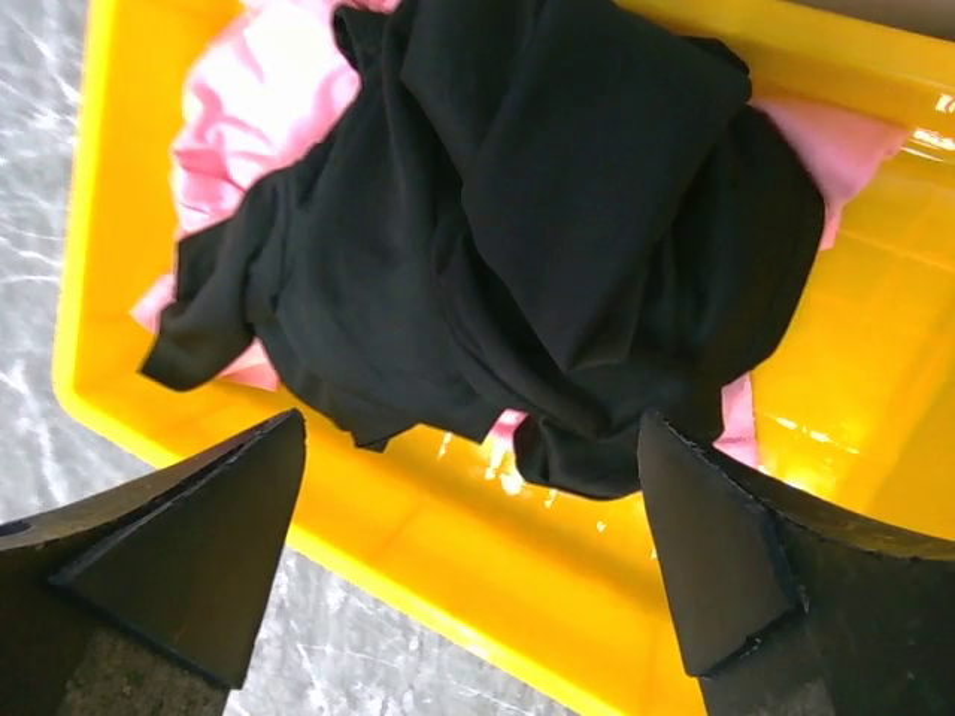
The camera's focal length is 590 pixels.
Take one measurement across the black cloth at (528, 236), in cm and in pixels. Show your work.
Physical size ≈ 18.8 cm
Edges: (294, 164), (789, 318)
Size in pixels = sqrt((789 - 294)^2 + (318 - 164)^2) = 518 px
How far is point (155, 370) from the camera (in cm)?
30.1
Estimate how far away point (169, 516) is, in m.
0.087
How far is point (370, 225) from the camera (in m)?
0.194
